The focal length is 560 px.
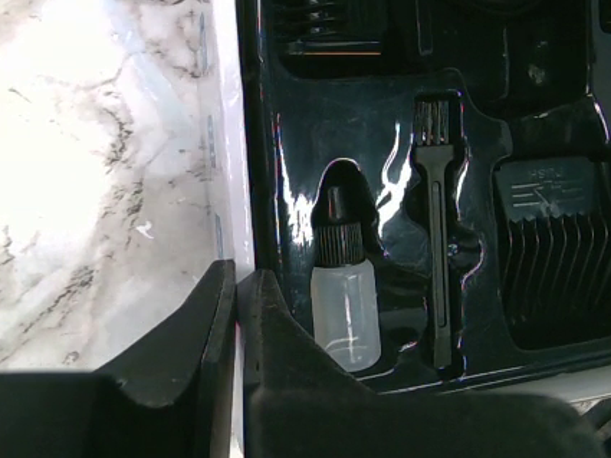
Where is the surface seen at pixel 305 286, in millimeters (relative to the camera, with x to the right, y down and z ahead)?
(0, 17, 164)

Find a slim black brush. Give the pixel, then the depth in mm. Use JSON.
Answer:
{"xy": [439, 250], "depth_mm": 174}

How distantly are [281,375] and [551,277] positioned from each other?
13.5 cm

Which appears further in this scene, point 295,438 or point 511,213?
point 511,213

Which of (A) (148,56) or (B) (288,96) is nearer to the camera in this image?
(B) (288,96)

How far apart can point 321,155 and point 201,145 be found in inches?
2.19

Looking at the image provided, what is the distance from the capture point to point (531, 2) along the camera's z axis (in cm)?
17.8

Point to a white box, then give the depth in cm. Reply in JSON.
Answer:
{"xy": [222, 78], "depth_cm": 14.9}

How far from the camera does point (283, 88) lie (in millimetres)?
156

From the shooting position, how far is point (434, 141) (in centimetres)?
17.0

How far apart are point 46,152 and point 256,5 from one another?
87mm

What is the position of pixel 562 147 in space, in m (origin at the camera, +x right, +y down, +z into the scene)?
(0.082, -0.026, 0.185)

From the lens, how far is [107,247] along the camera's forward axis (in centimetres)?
19.2

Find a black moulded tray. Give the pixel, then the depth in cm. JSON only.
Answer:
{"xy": [260, 78], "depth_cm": 15.4}

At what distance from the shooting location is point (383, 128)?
165mm

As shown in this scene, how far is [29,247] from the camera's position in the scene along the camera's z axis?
0.184m

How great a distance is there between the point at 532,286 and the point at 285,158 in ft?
0.299

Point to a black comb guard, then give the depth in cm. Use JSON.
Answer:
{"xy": [562, 244], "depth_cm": 18.7}

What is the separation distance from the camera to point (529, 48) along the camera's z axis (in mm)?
180

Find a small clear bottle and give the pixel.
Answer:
(345, 293)

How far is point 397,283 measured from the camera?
171 mm
